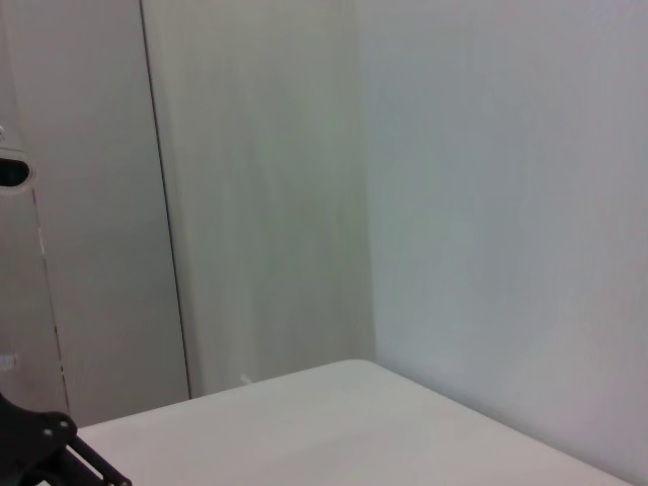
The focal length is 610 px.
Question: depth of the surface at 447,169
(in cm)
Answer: 63.1 centimeters

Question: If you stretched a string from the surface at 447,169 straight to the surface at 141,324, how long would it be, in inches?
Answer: 58.5 inches

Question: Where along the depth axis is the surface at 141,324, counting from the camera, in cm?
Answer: 190.0 centimeters

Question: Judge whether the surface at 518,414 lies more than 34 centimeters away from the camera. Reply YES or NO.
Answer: YES

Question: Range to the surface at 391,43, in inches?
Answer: 26.3 inches

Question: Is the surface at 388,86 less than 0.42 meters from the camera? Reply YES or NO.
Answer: NO

